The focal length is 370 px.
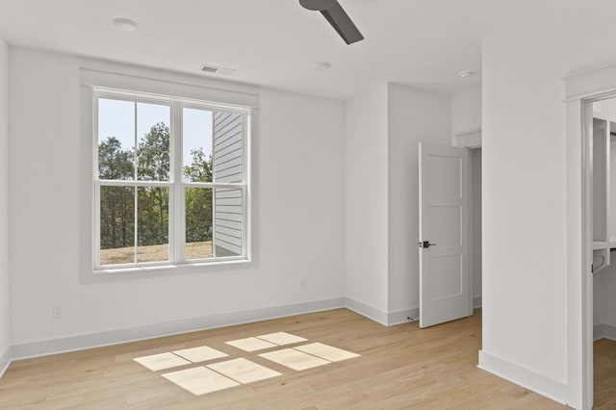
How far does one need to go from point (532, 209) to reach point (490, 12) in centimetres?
140

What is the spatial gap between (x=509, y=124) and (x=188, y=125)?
3.05 m

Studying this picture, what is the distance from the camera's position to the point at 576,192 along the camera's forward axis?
237cm

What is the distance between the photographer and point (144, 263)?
3.77 meters

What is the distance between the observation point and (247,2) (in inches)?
97.5

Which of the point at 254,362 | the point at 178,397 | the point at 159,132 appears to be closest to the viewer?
the point at 178,397

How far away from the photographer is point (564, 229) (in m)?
2.44

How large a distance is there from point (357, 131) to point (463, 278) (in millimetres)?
2146

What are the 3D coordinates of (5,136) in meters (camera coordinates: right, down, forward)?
(-2.48, -0.56, 3.06)

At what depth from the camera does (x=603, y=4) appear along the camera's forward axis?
7.43ft

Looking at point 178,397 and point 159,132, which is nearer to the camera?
point 178,397

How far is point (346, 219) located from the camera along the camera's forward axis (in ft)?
15.9

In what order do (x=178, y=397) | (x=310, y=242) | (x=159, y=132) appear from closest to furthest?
(x=178, y=397)
(x=159, y=132)
(x=310, y=242)

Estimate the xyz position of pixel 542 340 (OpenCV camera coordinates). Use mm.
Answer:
(1618, 934, 2580)

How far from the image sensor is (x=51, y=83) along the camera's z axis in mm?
3297

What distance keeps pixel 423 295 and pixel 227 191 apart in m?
2.42

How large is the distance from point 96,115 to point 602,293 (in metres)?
5.13

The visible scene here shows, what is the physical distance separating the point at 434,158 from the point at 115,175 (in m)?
3.29

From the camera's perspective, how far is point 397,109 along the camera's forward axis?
4145 millimetres

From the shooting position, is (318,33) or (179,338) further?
(179,338)

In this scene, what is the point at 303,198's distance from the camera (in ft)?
15.0

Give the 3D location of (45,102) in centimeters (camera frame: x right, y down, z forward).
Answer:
(-230, -90, 328)

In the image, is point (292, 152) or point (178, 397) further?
point (292, 152)
